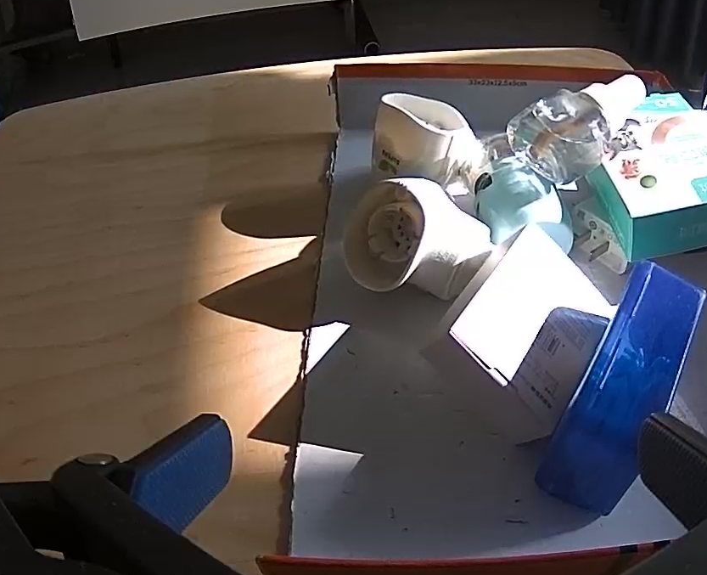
The 3D distance between the white plug adapter @ (597, 239) and pixel (610, 523) comes to 12.1 cm.
The blue plastic box @ (625, 384) and the white box @ (524, 324) sit about 4.1 cm from each other.
The camera depth at the white plug adapter @ (597, 239) is 25.0 cm.
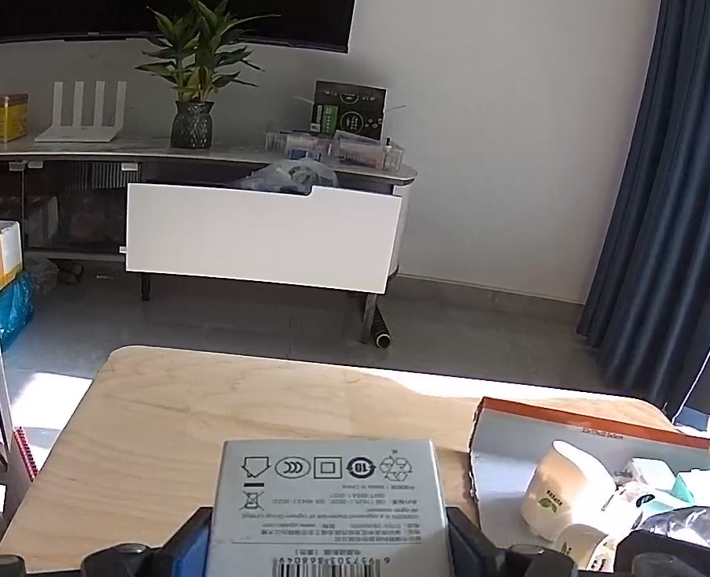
The 3D distance between the adapter box @ (330, 535) and pixel (382, 123) comes to 140.0 cm.
Pixel (396, 301) and the table @ (193, 417) sit about 119.8 cm from each other.
The camera depth at the table @ (193, 417) is 38.5 cm.
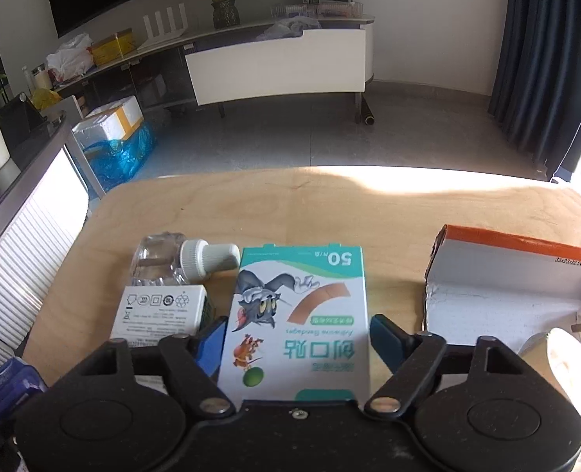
The 3D distance between pixel (429, 83) and the bandage carton @ (298, 317) comes to 148.3 cm.
Pixel (136, 311) and pixel (131, 275) sit about 3.4 cm from each other.
The camera depth at the bandage carton @ (298, 317) is 10.7 cm.
